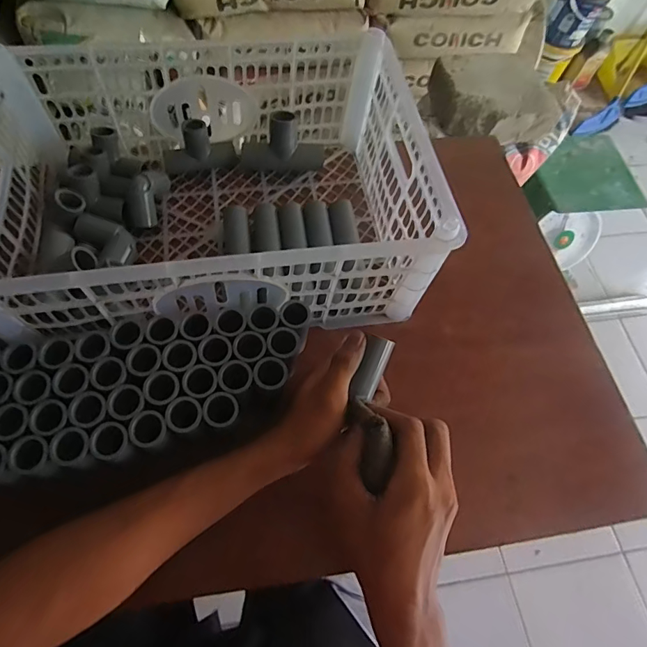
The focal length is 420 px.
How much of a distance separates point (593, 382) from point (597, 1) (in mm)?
1747

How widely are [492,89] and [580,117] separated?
112.7cm

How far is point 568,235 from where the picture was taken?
1.19m

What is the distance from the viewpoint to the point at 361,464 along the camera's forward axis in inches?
12.46

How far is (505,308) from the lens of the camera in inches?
19.66

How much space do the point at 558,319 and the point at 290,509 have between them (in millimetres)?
356

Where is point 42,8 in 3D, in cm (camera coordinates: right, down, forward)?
(-56.1, -62.6, 79.3)

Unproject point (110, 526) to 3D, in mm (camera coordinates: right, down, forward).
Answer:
(-157, 148, 301)

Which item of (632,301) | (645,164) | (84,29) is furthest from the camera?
(645,164)

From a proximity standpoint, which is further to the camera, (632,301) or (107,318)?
(632,301)

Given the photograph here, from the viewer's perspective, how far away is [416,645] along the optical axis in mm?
285

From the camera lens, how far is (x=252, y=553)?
358mm

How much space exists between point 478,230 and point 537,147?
548mm

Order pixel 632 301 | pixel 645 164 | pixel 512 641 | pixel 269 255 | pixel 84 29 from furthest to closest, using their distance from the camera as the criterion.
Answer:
1. pixel 645 164
2. pixel 632 301
3. pixel 512 641
4. pixel 84 29
5. pixel 269 255

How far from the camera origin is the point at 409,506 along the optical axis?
29.4 centimetres

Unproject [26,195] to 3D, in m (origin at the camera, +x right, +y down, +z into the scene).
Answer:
(-0.294, -0.126, 0.394)

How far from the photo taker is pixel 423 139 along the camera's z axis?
0.39 meters

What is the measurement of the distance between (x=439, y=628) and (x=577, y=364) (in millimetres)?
306

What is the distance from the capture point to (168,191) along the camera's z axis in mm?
489

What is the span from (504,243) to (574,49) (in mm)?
1646

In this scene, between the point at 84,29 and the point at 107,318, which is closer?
the point at 107,318

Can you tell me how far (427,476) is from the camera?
0.30m
